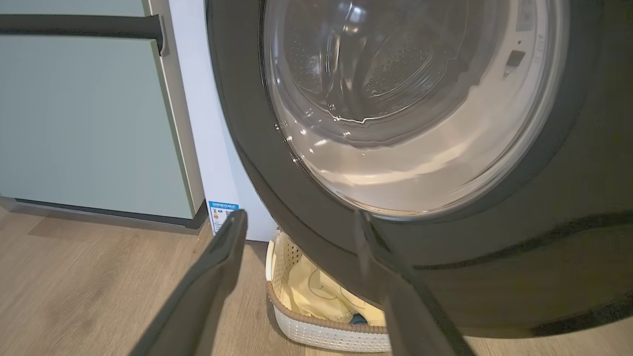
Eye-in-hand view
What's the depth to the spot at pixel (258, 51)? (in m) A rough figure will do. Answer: 0.37 m
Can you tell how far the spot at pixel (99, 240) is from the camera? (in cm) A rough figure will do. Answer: 68 cm
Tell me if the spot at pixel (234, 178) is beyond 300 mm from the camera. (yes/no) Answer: yes
